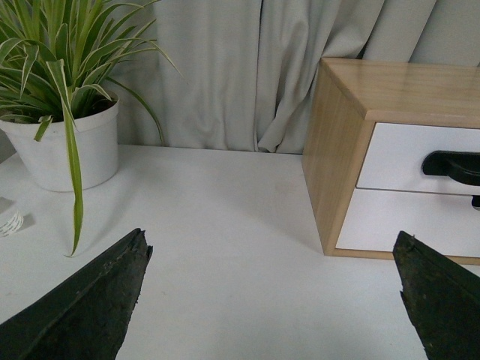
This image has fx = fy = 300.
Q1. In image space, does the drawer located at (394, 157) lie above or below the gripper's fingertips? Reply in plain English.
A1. In the camera image, the drawer located at (394, 157) is above the gripper's fingertips.

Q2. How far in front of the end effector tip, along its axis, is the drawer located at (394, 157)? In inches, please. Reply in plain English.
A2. Around 8 in to go.

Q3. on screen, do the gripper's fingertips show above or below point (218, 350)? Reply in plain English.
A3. In the frame, the gripper's fingertips are above point (218, 350).

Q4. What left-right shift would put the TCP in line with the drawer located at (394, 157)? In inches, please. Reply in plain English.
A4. From here, 6 in to the right.

